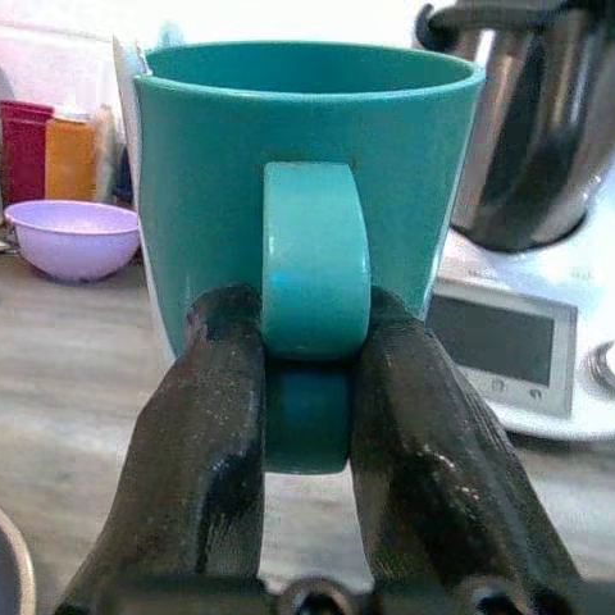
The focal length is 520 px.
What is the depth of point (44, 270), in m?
0.53
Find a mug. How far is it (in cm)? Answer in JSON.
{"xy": [299, 165], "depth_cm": 8.6}
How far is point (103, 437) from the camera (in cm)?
30.6
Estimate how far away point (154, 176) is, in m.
0.10
